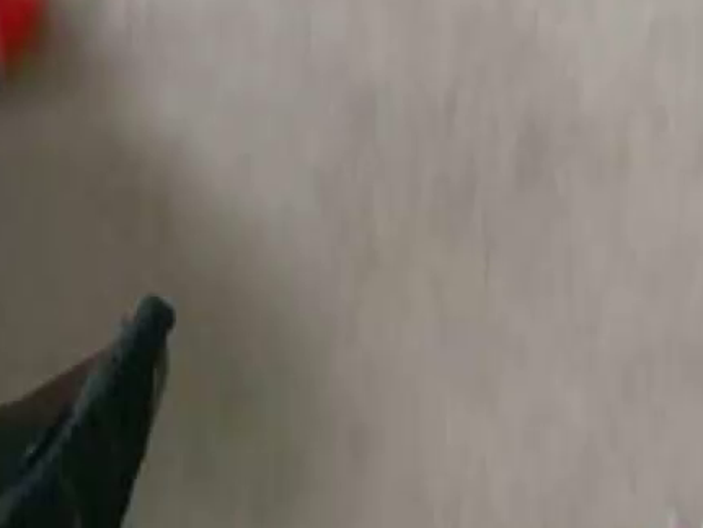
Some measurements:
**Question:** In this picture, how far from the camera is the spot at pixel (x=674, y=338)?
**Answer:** It's about 13.4 in away.

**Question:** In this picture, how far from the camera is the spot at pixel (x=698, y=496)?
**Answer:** It's about 11.7 in away.

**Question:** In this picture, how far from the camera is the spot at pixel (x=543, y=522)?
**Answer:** It's about 11.6 in away.

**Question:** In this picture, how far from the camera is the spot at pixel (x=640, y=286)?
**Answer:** It's about 14.2 in away.

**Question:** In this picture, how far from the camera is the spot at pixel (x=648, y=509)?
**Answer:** It's about 11.6 in away.

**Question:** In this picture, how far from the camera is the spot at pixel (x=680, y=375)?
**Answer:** It's about 13.0 in away.

